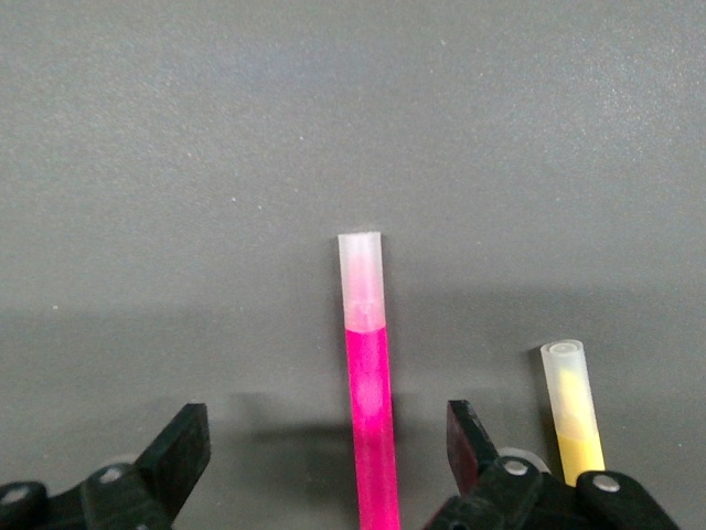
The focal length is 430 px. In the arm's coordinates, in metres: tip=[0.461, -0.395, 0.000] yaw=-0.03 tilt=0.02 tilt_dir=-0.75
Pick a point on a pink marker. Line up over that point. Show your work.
Pink marker: at (368, 387)
Spot straight below the gripper: (330, 425)
Offset right in the image ≈ 0.015 m
Offset up in the image ≈ 0.019 m
Image right, in the arm's axes = (cos(yaw), sin(yaw)) = (cos(-0.03), sin(-0.03)) = (1.000, -0.030)
Image up, in the arm's axes = (-sin(yaw), cos(yaw)) = (0.030, 1.000)
Move = offset right × image right + offset up × image up = 0.015 × (1.000, -0.030) + 0.019 × (0.030, 1.000) = (0.016, 0.019) m
New position = tip + move = (0.461, -0.395) + (0.016, 0.019) = (0.477, -0.376) m
Distance to move = √(0.016² + 0.019²) = 0.025 m
Lined up to begin with (within 0.02 m)? 0.025 ≥ 0.02, so no
